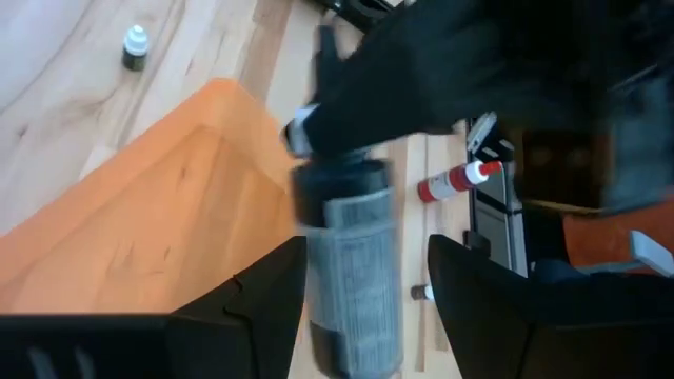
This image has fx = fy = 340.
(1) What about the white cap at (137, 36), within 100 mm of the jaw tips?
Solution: Nope.
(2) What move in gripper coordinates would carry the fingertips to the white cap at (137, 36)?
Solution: 187 mm left, 83 mm up, 226 mm forward.
